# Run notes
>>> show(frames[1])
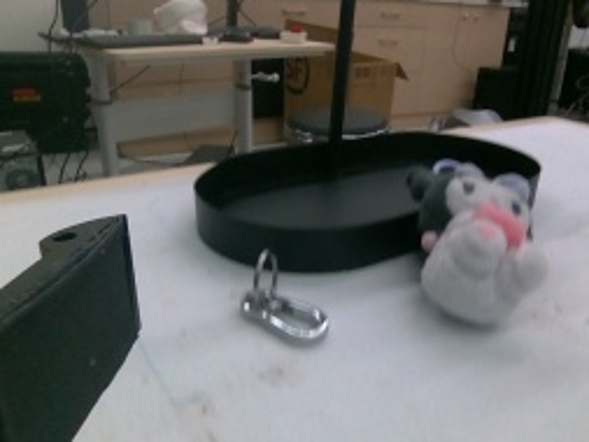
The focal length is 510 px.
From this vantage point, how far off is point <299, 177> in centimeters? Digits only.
44.0
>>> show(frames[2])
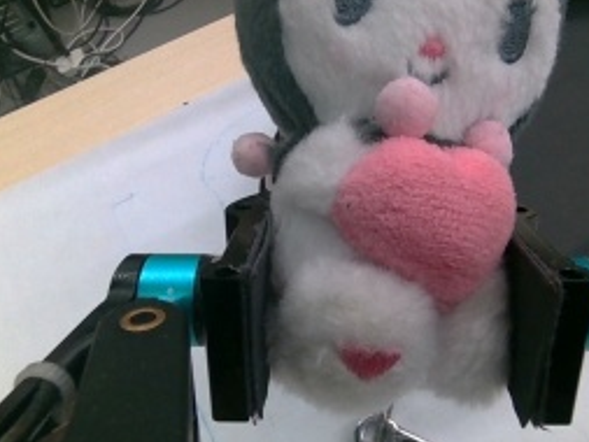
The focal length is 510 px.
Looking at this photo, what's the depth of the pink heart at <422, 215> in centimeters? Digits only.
5.8
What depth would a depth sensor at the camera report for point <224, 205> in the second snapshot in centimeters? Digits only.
27.2
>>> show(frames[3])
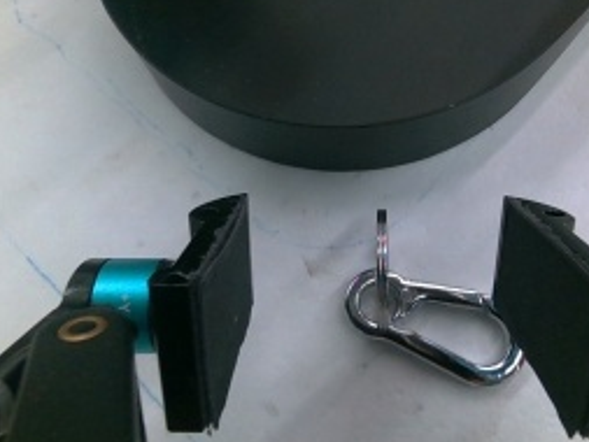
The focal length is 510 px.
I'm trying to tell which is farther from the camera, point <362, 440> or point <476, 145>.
point <476, 145>
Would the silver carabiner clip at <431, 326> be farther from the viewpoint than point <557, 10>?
nope
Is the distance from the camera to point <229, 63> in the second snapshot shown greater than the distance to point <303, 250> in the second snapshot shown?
yep
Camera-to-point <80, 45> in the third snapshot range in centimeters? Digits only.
17.8
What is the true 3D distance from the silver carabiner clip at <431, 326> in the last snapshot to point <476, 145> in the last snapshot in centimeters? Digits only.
5.7
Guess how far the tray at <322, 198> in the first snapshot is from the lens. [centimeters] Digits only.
40.2
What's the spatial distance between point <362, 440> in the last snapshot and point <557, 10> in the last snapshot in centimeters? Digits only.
14.7
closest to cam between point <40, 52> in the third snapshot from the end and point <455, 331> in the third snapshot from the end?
point <455, 331> in the third snapshot from the end
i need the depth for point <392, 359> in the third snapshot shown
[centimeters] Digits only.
13.5
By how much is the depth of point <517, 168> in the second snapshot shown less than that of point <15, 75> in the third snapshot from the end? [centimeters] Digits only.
214.3
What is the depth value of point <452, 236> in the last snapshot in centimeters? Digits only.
14.3
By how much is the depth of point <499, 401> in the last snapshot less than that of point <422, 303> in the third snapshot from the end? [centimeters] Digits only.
14.0
